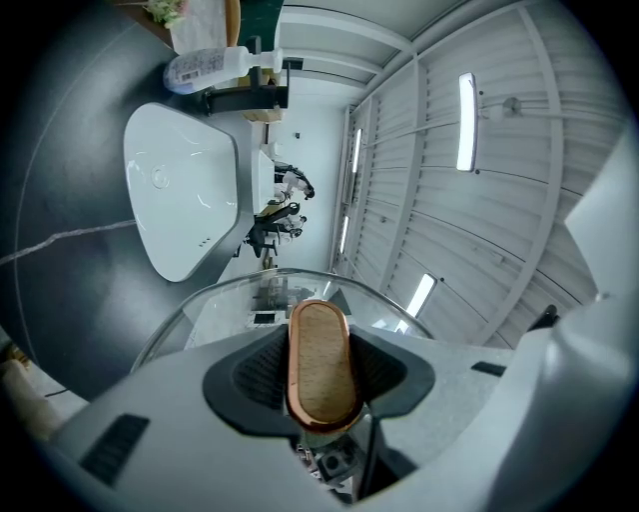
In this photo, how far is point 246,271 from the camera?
3.02 meters

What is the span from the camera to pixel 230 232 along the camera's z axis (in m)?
0.46

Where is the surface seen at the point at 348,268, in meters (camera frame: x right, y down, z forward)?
(1.060, 0.485, 4.841)

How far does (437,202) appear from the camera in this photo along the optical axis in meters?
1.78

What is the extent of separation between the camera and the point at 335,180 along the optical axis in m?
4.82

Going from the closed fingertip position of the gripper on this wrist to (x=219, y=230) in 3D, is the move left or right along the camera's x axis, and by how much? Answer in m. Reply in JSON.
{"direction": "left", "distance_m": 0.303}

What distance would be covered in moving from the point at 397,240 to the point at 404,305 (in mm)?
1224

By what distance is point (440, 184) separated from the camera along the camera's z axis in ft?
5.51

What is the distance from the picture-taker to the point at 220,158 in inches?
14.94

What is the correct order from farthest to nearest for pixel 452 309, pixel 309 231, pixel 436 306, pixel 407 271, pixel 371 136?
pixel 309 231, pixel 371 136, pixel 407 271, pixel 436 306, pixel 452 309

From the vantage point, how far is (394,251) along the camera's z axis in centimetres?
264.3

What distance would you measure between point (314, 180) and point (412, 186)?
3387 millimetres

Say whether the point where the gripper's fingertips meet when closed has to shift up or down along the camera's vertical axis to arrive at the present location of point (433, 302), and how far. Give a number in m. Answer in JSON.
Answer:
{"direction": "down", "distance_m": 0.677}

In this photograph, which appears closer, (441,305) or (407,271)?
(441,305)

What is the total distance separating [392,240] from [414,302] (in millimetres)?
1185

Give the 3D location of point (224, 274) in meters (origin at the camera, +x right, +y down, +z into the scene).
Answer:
(-1.339, 0.302, 1.971)

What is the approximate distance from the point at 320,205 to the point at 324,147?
1970mm

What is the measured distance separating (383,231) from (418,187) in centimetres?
129.3

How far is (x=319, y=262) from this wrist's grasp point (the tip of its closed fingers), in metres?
5.97

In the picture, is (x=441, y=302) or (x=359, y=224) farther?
(x=359, y=224)

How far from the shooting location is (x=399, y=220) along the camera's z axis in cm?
237.1

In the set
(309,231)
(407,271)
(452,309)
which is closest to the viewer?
(452,309)

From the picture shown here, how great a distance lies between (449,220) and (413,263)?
37.38 inches

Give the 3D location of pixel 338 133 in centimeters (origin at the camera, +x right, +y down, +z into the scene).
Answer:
(74.6, -400.8, 420.1)

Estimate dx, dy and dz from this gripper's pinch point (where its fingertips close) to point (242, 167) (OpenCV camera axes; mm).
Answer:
(-308, -401, 412)

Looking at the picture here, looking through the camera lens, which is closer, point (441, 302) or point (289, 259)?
point (441, 302)

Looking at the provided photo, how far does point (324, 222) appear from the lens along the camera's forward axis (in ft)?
17.52
